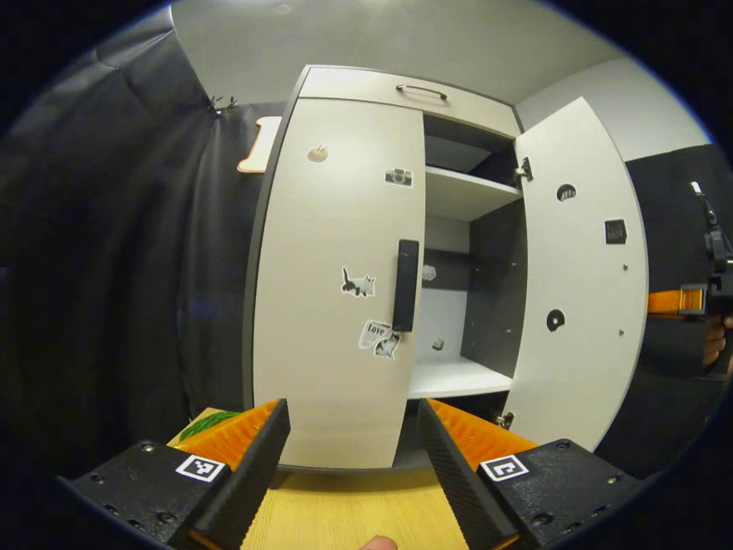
Who's closer to the camera, the small handle at pixel column 420, row 91 or the black handle at pixel column 406, row 284? -> the black handle
Who's closer to the camera, the pale shoe cabinet at pixel column 338, row 282 or point column 208, row 107? -> the pale shoe cabinet at pixel column 338, row 282
Who's closer to the camera, point column 278, row 446 or point column 390, row 162? -> point column 278, row 446
Who's closer to the camera, point column 127, row 315 or point column 345, row 420? -> point column 345, row 420
Who's closer to the camera, point column 540, row 412 or point column 233, row 111? -> point column 540, row 412
